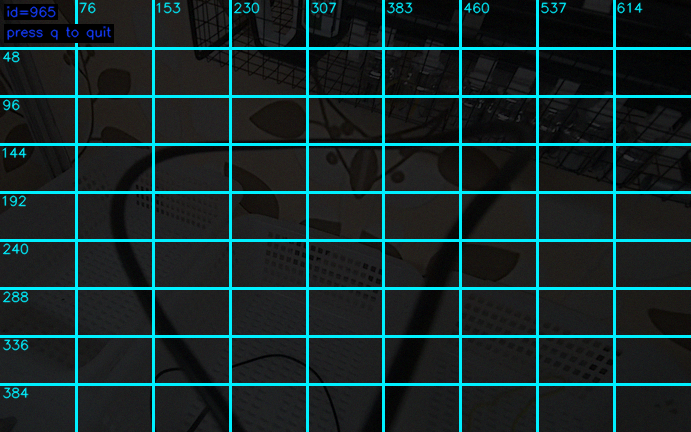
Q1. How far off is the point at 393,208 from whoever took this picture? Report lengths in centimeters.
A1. 53.6 cm

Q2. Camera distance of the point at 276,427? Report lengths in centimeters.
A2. 41.2 cm

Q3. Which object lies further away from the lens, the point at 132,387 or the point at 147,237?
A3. the point at 147,237

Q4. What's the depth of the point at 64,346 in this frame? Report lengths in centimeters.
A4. 42.2 cm

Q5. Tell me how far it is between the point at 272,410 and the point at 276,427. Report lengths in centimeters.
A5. 1.8 cm

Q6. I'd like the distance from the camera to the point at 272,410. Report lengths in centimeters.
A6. 42.2 cm

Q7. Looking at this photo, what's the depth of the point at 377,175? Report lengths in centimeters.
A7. 51.7 cm

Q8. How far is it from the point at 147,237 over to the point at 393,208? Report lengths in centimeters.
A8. 39.0 cm

